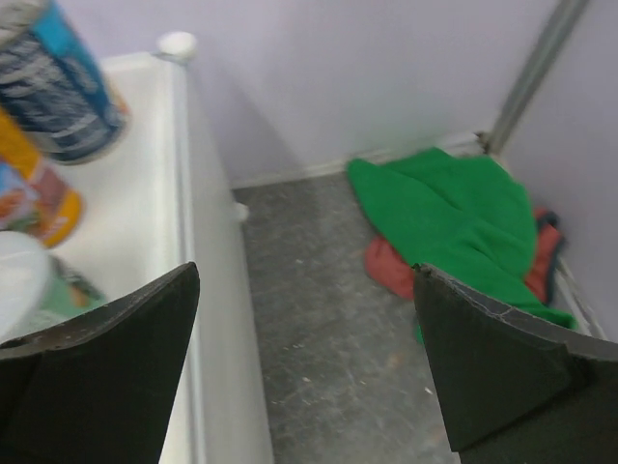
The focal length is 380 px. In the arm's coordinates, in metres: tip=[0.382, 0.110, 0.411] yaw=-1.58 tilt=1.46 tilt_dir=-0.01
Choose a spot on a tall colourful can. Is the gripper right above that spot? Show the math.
Tall colourful can: at (56, 94)
Spot straight below the gripper: (322, 413)
Gap right in the image ≈ -0.176 m
Gap up in the image ≈ 0.157 m
Image right, in the arm's axes = (cos(yaw), sin(yaw)) = (cos(-1.58), sin(-1.58)) = (-0.009, -1.000)
Image up, in the arm's axes = (-sin(yaw), cos(yaw)) = (1.000, -0.009)
Move = gap right × image right + gap up × image up = -0.176 × (-0.009, -1.000) + 0.157 × (1.000, -0.009) = (0.159, 0.175) m
Goal = tip + move = (0.382, 0.110) + (0.159, 0.175) = (0.541, 0.285) m
Distance to move = √(0.159² + 0.175²) = 0.236 m
Lined up (within 0.02 m)? 0.236 ≥ 0.02, so no
